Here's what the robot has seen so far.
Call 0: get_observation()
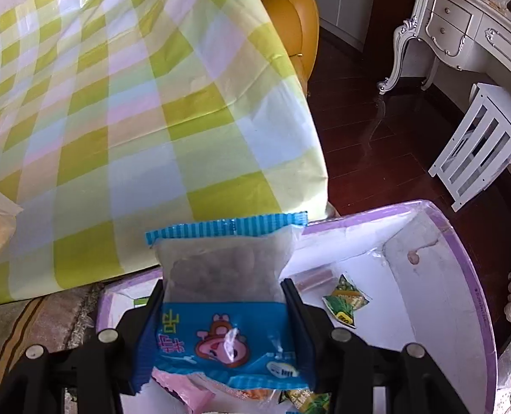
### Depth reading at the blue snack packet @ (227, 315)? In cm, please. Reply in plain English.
Approximately 9.0 cm.

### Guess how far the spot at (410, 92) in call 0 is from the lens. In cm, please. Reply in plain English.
131.9 cm from the camera.

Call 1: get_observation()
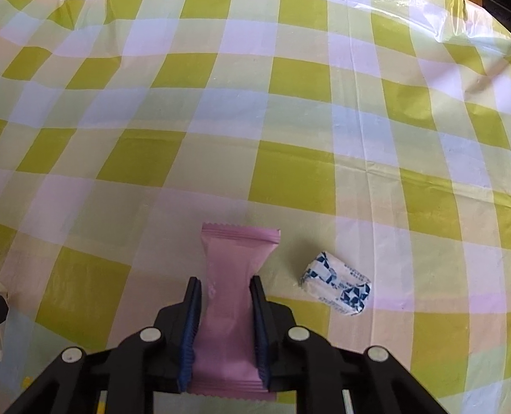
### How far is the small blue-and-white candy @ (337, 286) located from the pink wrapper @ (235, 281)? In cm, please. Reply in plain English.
The distance is about 5.4 cm.

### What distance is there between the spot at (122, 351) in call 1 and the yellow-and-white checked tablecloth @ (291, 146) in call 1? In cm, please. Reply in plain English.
Around 16.7 cm.

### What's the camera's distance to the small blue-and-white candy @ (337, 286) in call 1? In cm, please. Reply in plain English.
It's roughly 12.2 cm from the lens.

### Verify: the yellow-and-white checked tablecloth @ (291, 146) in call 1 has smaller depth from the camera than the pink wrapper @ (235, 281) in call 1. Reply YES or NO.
NO.

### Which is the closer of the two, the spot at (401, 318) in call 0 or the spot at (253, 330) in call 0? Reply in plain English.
I'd say the spot at (253, 330) in call 0.

